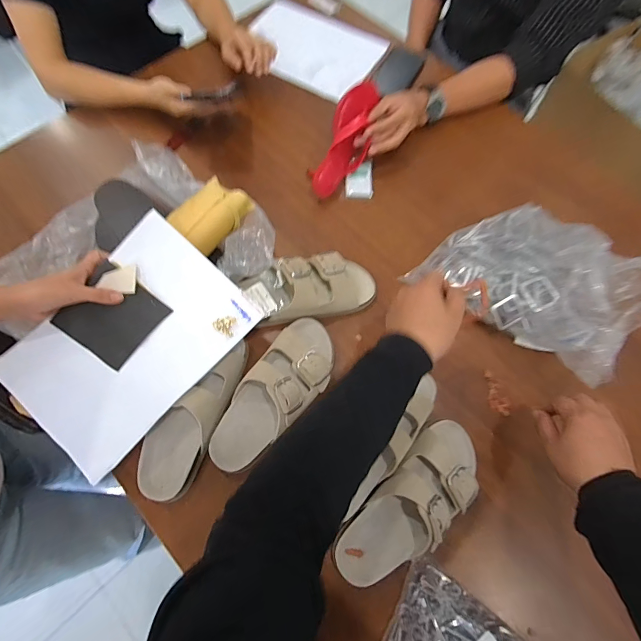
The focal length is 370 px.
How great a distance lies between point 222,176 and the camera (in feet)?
2.268

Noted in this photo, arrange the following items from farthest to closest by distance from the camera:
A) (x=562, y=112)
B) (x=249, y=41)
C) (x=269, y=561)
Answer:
(x=562, y=112) > (x=249, y=41) > (x=269, y=561)

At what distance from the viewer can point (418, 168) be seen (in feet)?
2.335

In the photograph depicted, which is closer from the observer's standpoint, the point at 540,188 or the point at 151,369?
the point at 151,369

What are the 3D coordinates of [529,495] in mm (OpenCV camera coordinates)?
(287, 239, 517)

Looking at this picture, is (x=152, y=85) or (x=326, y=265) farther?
(x=152, y=85)

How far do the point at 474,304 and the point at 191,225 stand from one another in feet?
1.422

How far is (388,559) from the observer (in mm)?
456

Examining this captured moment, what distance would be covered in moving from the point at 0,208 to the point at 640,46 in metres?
1.842

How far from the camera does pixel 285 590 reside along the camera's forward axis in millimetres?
279

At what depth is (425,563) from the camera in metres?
0.486

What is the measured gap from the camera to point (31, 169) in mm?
669

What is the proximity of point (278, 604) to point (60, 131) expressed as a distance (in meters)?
0.848

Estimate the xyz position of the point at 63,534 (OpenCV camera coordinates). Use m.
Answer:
(-0.412, 0.342, 0.588)

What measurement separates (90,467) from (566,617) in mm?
624

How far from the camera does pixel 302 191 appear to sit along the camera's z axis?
0.674 metres

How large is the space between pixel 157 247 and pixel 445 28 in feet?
3.314

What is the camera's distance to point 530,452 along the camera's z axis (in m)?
0.535

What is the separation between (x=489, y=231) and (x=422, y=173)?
0.647 ft

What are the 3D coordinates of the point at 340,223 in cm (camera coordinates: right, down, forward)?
(3.6, -17.6, 66.1)

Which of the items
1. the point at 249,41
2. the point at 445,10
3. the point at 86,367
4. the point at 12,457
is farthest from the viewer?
the point at 445,10

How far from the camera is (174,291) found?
0.503 metres

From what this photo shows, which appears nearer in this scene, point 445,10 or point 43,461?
point 43,461
